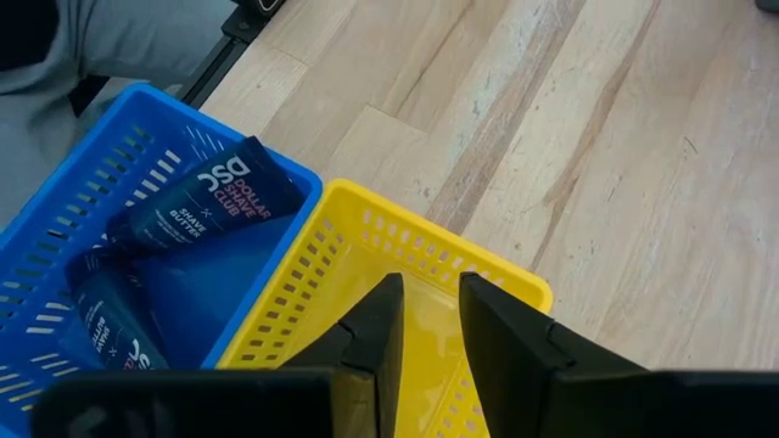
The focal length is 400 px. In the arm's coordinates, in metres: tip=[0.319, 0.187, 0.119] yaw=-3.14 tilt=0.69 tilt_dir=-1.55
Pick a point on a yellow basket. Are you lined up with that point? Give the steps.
Yellow basket: pixel (366, 239)
Spot straight below the gripper: (412, 322)
Gap right in the image ≈ -0.026 m
Gap up in the image ≈ 0.044 m
Image right, in the arm's axes = (cos(yaw), sin(yaw)) = (cos(-3.14), sin(-3.14)) = (-1.000, -0.002)
Image up, in the arm's axes = (-sin(yaw), cos(yaw)) = (0.002, -1.000)
Move = gap right · image right + gap up · image up = -0.026 · (-1.000, -0.002) + 0.044 · (0.002, -1.000) = (0.026, -0.044) m
Target = tip + move = (0.319, 0.187) + (0.026, -0.044) = (0.345, 0.143) m
Distance to move = √(0.026² + (-0.044)²) = 0.051 m
Lined up (within 0.02 m)? 0.051 ≥ 0.02, so no
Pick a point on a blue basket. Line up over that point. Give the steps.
Blue basket: pixel (152, 138)
Spot straight below the gripper: (412, 322)
Gap right in the image ≈ -0.141 m
Gap up in the image ≈ 0.092 m
Image right, in the arm's axes = (cos(yaw), sin(yaw)) = (cos(-3.14), sin(-3.14)) = (-1.000, -0.002)
Image up, in the arm's axes = (-sin(yaw), cos(yaw)) = (0.002, -1.000)
Move = gap right · image right + gap up · image up = -0.141 · (-1.000, -0.002) + 0.092 · (0.002, -1.000) = (0.141, -0.092) m
Target = tip + move = (0.319, 0.187) + (0.141, -0.092) = (0.460, 0.095) m
Distance to move = √(0.141² + (-0.092)²) = 0.168 m
Lined up before the move (within 0.02 m)? 0.168 ≥ 0.02, so no
